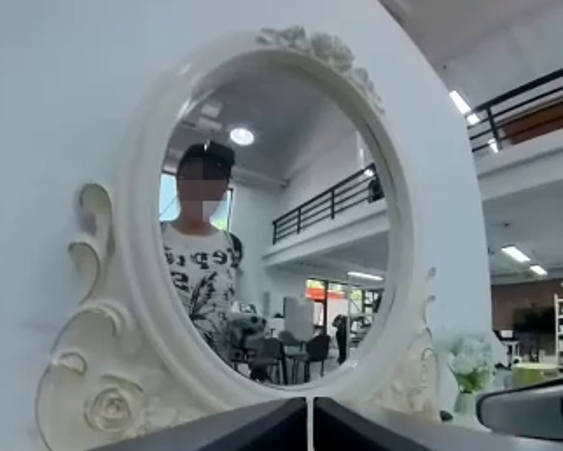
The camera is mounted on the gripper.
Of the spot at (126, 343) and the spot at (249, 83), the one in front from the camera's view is the spot at (126, 343).
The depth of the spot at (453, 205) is 73.8 centimetres.
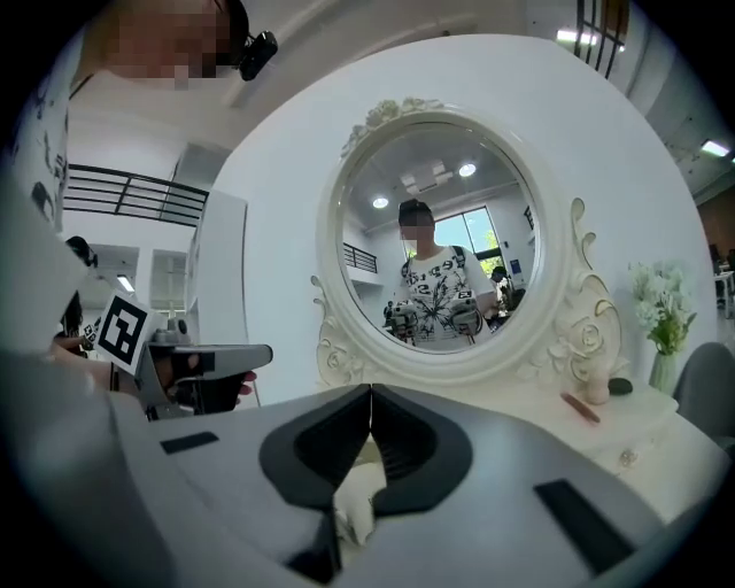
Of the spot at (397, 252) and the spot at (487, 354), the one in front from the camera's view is the spot at (487, 354).
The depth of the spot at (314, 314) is 50.5 centimetres.
